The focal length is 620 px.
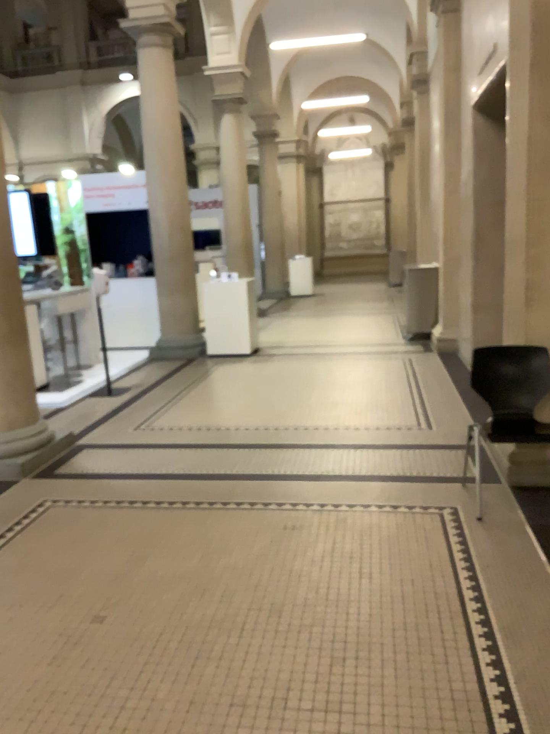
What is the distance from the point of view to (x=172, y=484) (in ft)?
12.7

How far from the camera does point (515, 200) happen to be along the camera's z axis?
148 inches

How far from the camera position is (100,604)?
8.49ft

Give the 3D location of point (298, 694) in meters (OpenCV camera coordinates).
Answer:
(0.08, 1.10, 2.04)

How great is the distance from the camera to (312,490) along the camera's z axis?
3666 millimetres

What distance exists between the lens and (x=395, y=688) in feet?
6.68

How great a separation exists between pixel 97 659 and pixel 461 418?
11.1ft

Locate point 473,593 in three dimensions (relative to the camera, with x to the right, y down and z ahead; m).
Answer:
(0.81, 0.95, 2.51)

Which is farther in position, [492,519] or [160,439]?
[160,439]

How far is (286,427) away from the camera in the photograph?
15.8ft

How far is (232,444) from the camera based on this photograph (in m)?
4.56

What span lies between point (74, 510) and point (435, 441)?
7.98 ft

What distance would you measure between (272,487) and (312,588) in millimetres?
1134

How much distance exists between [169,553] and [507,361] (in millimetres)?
2097

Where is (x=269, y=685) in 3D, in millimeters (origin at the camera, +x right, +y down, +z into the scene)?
(-15, 1100, 2082)

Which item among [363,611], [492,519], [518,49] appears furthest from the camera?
[518,49]

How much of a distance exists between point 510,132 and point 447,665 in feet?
9.83

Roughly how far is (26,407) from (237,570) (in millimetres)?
2416

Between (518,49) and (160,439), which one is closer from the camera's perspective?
(518,49)

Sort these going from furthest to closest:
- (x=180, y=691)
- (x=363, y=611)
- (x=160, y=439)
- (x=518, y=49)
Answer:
1. (x=160, y=439)
2. (x=518, y=49)
3. (x=363, y=611)
4. (x=180, y=691)

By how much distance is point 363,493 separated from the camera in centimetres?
358

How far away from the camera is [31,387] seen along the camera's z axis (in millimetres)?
4777
